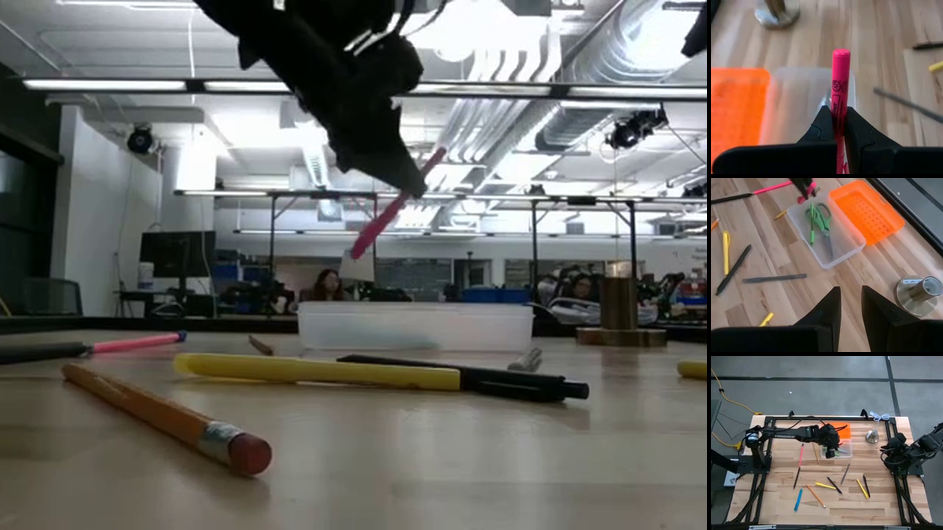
How much farther forward along the gripper's pointing direction is the green pen at column 811, row 224 than the fingertips, in m?
0.353
In image terms, is the green pen at column 811, row 224 left of the end effector? (yes/no)
Yes.
From the hand camera, give the green pen at column 811, row 224's vertical offset from the gripper centerline. [m] Count up as positive.
+0.010
